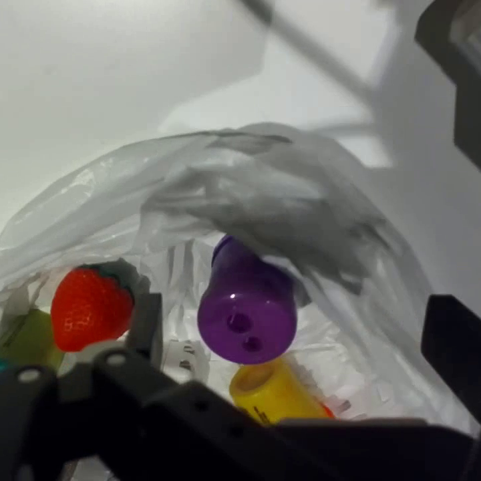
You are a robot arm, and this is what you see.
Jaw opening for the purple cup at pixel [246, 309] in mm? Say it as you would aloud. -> Forty-two millimetres
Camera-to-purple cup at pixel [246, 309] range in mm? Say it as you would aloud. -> Two hundred fifteen millimetres
